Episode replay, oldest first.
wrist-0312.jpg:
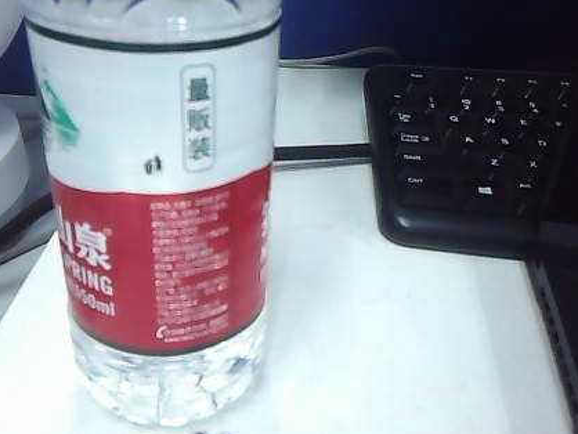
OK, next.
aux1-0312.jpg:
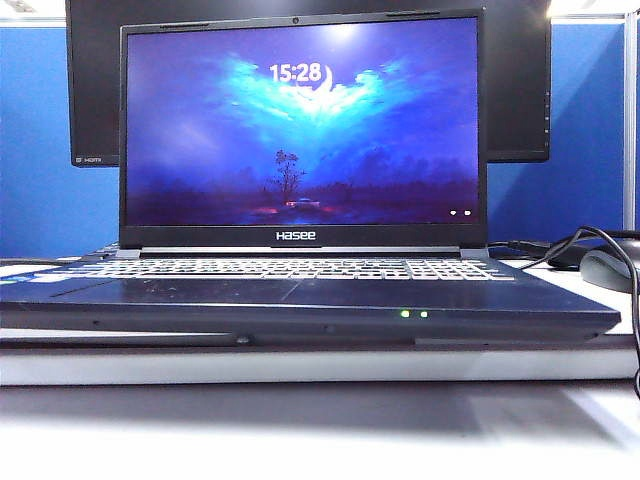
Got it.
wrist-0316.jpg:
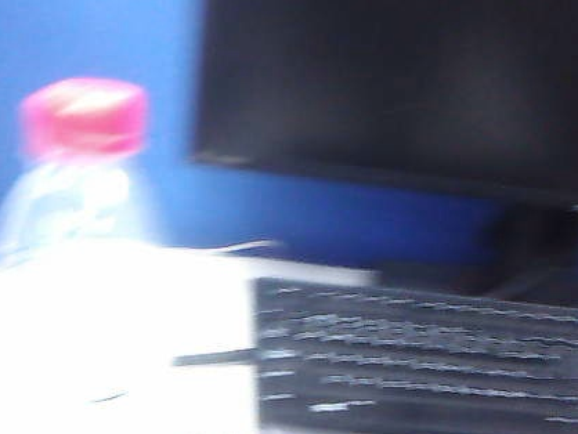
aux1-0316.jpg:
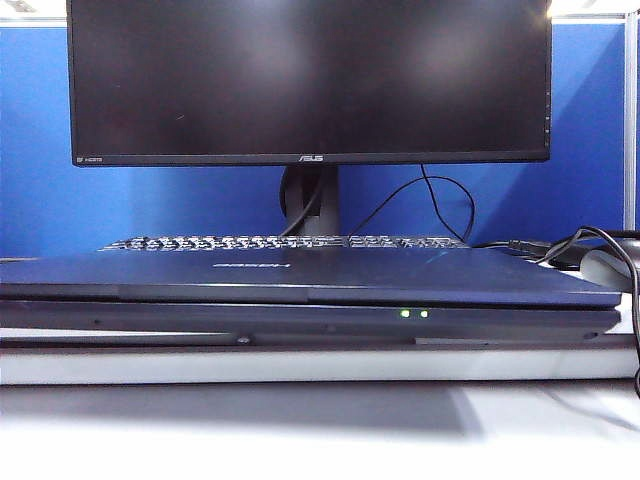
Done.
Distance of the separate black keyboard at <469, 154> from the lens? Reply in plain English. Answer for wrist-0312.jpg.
About 0.314 m.
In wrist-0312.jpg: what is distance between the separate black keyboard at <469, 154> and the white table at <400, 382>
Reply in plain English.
My estimate is 0.136 m.
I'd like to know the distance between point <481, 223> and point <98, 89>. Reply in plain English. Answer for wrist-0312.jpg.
About 0.195 m.
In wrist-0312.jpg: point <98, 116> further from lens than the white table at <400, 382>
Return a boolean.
false
